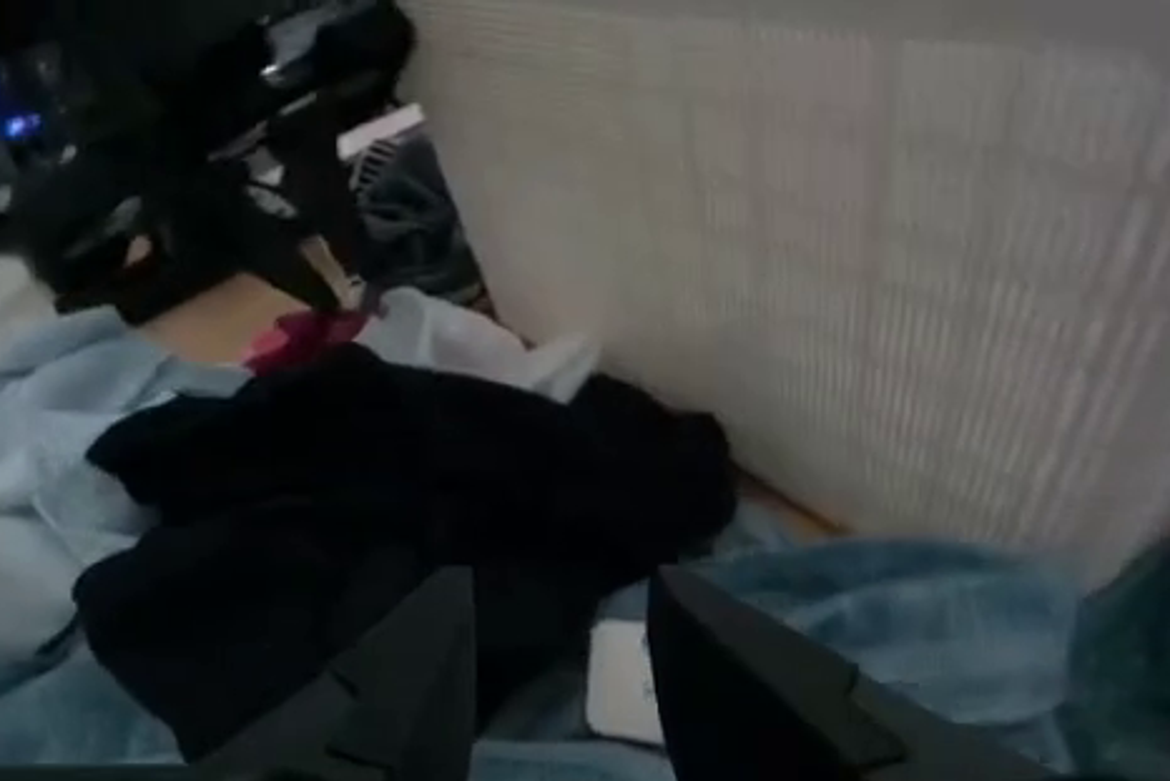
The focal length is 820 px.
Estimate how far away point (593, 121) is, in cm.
29.9
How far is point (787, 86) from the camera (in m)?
0.217
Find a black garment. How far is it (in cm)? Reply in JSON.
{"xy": [372, 473], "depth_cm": 24.1}
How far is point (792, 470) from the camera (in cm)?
31.8
